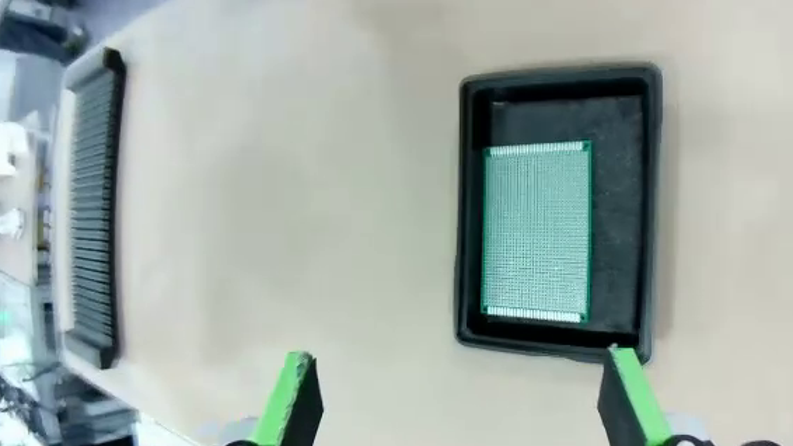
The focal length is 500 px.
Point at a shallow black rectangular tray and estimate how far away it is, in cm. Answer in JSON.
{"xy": [477, 212], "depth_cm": 35.5}
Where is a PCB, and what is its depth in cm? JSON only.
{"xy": [537, 232], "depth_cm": 34.4}
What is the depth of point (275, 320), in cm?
47.7
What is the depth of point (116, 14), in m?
2.382
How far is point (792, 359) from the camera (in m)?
0.268
